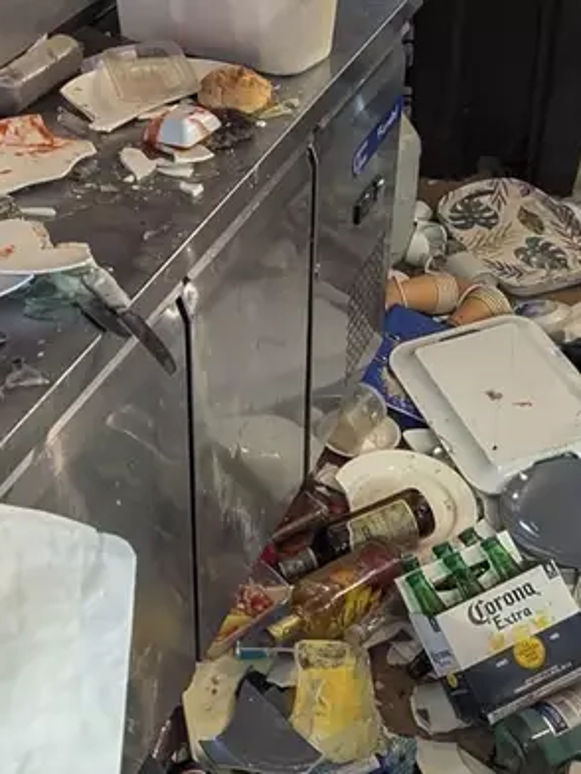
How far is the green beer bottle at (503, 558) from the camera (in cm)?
165.2
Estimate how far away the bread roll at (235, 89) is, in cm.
140.8
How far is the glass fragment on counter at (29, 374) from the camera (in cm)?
101.4
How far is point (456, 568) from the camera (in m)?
1.64
